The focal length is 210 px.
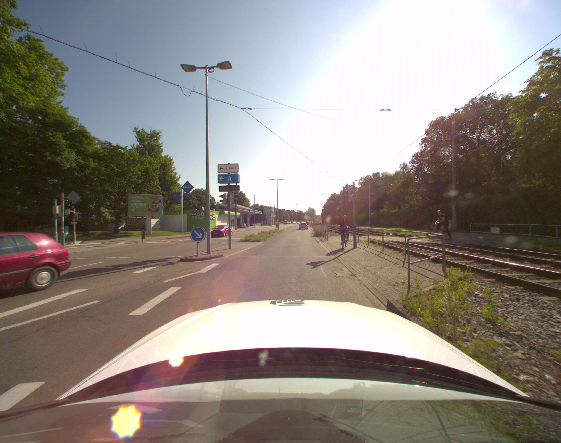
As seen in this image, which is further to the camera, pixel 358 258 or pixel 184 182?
pixel 184 182

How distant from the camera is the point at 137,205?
2746 cm

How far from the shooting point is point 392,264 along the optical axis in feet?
22.4

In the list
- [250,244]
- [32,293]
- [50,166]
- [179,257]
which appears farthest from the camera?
[50,166]

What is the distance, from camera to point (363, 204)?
187 ft

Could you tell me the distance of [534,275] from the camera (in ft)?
18.5

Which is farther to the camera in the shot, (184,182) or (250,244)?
(184,182)

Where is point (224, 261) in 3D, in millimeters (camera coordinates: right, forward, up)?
(-2311, 8137, -1579)

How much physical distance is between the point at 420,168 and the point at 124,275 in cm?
4538

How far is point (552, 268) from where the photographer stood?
6200 millimetres

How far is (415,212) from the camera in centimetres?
2816

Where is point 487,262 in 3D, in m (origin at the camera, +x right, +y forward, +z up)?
(7.00, 7.21, -1.43)

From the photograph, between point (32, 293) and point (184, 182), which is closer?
point (32, 293)

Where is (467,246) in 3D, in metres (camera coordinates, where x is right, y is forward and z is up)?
(9.80, 11.23, -1.37)

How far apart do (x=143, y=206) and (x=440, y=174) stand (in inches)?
1569

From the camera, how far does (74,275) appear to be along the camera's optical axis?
574cm

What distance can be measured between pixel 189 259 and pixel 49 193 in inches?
948

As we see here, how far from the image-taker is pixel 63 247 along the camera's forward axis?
5.37 meters

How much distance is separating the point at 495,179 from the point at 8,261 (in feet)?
116

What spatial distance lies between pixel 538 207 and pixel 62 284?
78.1 feet

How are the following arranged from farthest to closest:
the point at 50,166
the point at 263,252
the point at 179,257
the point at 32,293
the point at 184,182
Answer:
1. the point at 184,182
2. the point at 50,166
3. the point at 263,252
4. the point at 179,257
5. the point at 32,293

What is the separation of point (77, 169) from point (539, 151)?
39381 mm

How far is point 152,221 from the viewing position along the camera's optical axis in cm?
3305
